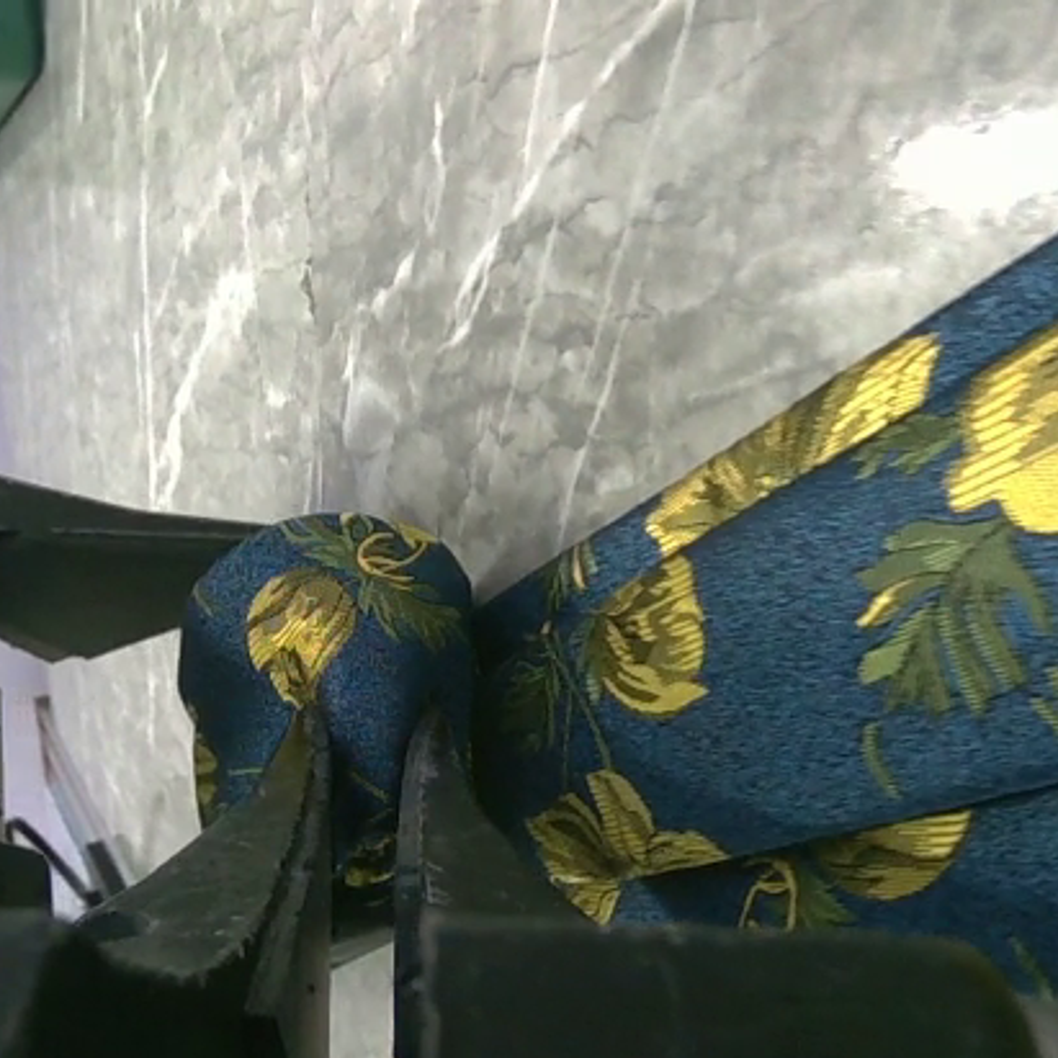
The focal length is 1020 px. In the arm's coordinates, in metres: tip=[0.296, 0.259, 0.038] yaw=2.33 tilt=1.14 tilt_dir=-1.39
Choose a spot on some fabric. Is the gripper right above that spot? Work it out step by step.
Fabric: at (884, 680)
Where the gripper would land: (472, 714)
Gap right in the image ≈ 0.065 m
Gap up in the image ≈ 0.031 m
Image right, in the arm's axes = (cos(yaw), sin(yaw)) = (cos(2.33), sin(2.33)) = (-0.688, 0.725)
Image up, in the arm's axes = (-sin(yaw), cos(yaw)) = (-0.725, -0.688)
Move = gap right × image right + gap up × image up = 0.065 × (-0.688, 0.725) + 0.031 × (-0.725, -0.688) = (-0.067, 0.026) m
New position = tip + move = (0.296, 0.259) + (-0.067, 0.026) = (0.229, 0.285) m
Length of the move = √((-0.067)² + 0.026²) = 0.072 m
Lined up (within 0.02 m)? 0.072 ≥ 0.02, so no
